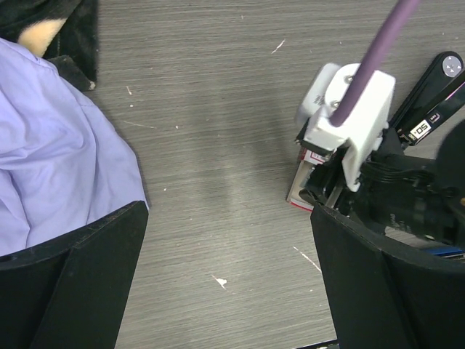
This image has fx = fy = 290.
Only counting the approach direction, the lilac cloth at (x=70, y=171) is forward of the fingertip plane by ten centimetres.
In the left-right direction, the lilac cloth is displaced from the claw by sixteen centimetres left.
